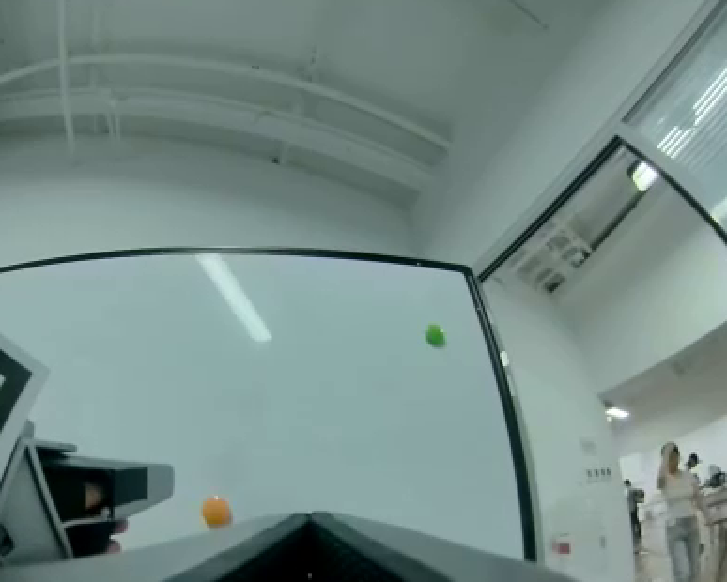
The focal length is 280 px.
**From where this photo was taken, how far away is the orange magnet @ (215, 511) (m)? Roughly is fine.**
0.2 metres

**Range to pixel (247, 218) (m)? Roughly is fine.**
1.5 metres

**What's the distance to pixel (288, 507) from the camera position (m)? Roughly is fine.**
0.2 metres

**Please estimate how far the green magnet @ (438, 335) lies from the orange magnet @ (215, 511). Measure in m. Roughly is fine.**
0.4 metres

